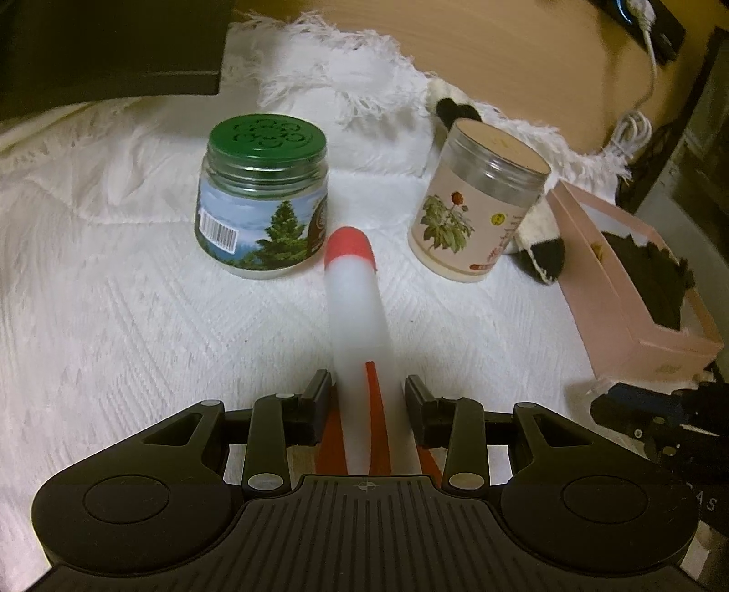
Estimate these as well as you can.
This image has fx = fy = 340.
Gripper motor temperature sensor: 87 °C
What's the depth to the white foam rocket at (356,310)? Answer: That's 16.4 cm.
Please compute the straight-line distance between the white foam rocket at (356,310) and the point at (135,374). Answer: It comes to 11.8 cm.
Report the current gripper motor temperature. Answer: The gripper motor temperature is 87 °C.
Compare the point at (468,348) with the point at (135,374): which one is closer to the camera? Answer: The point at (135,374) is closer.
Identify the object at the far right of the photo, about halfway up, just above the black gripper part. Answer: It is an open pinkish box with something dark inside.
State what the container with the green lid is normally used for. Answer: Storing things, such as food
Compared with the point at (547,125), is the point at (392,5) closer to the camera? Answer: Yes.
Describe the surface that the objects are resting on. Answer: The objects are resting on a white, fabric-like covering with a frayed, fluffy edge.
